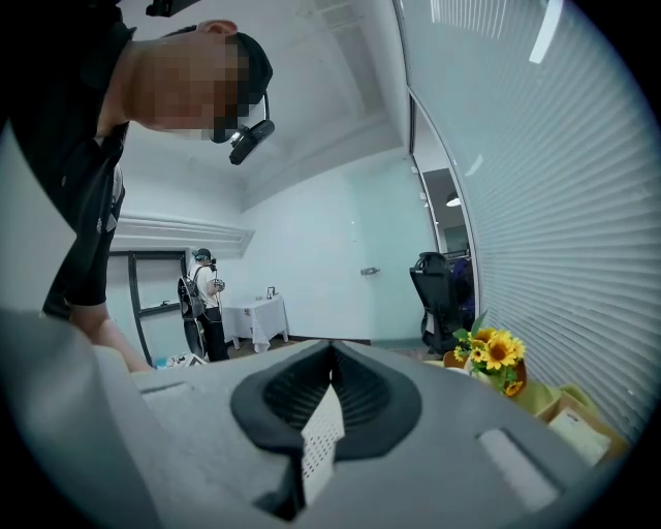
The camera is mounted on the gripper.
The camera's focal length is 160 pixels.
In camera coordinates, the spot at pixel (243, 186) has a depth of 3.123 m.
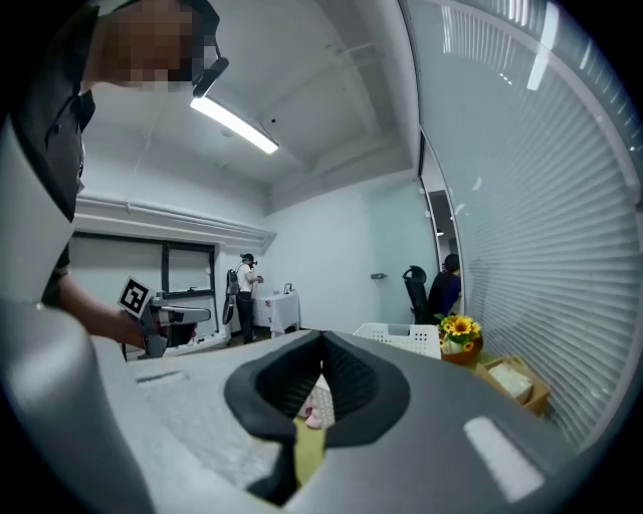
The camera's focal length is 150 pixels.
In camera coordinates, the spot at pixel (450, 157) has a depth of 0.757 m.
